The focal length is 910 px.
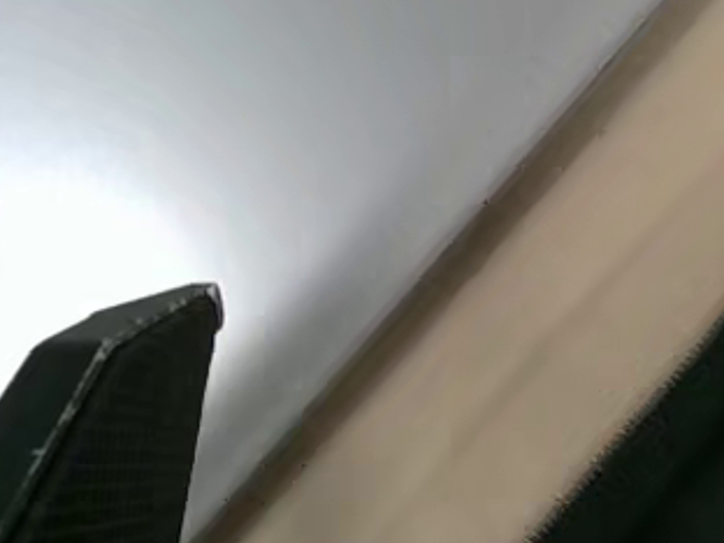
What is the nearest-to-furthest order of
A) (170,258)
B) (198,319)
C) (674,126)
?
(198,319), (170,258), (674,126)

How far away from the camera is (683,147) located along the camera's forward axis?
0.17 metres

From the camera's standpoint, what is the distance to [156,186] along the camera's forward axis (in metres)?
0.14

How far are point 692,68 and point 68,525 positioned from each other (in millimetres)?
157

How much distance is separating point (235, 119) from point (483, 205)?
0.04m

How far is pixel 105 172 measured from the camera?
137 mm

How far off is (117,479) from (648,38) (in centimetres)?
15.2

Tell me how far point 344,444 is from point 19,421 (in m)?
0.08

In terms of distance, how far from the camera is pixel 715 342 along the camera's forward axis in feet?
0.48

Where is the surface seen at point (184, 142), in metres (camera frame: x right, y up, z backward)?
(-0.027, 0.020, -0.141)

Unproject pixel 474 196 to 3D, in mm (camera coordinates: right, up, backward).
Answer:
(19, 13, -156)

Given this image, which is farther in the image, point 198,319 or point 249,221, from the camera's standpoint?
point 249,221

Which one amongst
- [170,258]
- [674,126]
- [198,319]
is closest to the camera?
[198,319]

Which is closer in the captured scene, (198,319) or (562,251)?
(198,319)

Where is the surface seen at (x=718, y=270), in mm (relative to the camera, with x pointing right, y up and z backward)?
(65, 0, -162)

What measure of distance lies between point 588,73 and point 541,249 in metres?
0.04

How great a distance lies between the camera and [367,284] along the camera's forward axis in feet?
0.48

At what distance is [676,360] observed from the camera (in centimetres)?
15.4

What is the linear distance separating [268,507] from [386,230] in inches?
1.83

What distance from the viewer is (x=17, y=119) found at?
0.453 ft

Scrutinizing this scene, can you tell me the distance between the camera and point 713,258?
16.3 centimetres

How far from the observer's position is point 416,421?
0.488 feet
